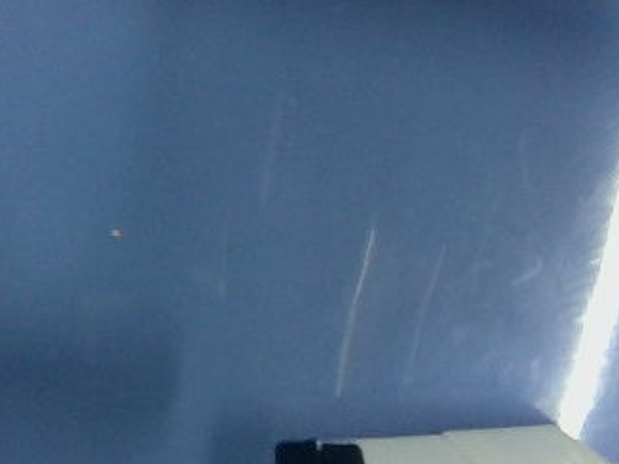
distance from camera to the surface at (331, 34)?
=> Roughly 156 millimetres.
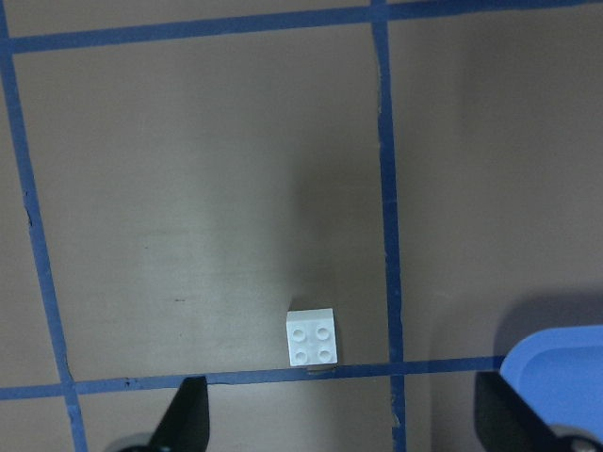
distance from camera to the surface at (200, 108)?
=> Roughly 282 millimetres.
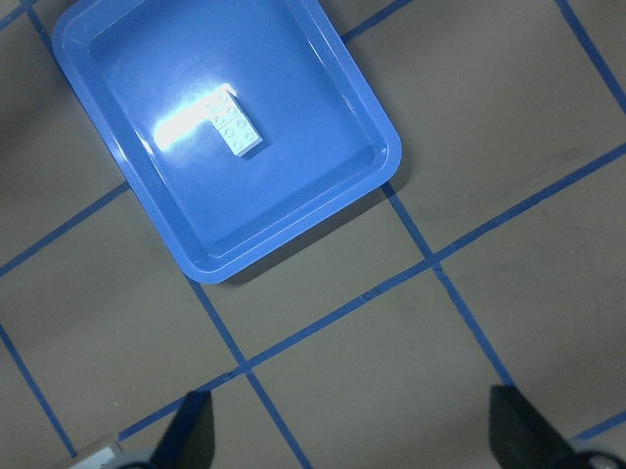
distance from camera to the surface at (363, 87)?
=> Roughly 443 millimetres.
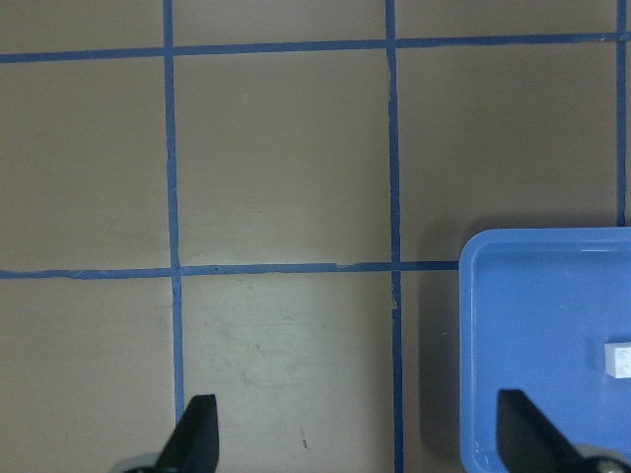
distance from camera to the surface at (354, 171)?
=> Roughly 491 millimetres.
